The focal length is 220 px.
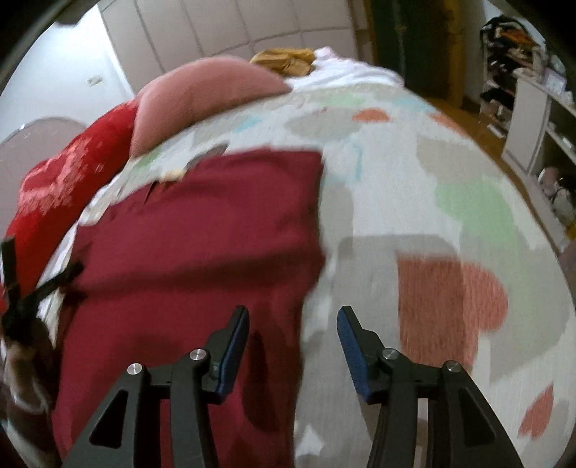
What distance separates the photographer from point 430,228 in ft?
0.477

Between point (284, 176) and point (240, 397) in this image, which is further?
point (284, 176)

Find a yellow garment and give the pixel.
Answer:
(284, 59)

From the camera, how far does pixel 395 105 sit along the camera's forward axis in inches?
11.09

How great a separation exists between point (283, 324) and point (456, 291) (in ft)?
0.380

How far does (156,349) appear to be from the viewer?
13.3 centimetres

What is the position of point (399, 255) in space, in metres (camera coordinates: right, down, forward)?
(0.077, 0.000, 0.141)

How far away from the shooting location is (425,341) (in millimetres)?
106

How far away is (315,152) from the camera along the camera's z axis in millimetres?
206

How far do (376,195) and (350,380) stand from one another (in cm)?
14.7

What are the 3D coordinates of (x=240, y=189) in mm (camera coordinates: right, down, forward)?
(-43, -58, 186)

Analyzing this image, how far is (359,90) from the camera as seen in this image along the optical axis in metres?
0.360

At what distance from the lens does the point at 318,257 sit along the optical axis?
143mm

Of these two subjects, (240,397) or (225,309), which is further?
(225,309)

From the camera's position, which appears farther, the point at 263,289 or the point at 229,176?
the point at 229,176

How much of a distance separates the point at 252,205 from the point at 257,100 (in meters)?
0.426

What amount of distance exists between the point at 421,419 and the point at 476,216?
163mm

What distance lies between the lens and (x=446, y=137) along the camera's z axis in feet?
0.691
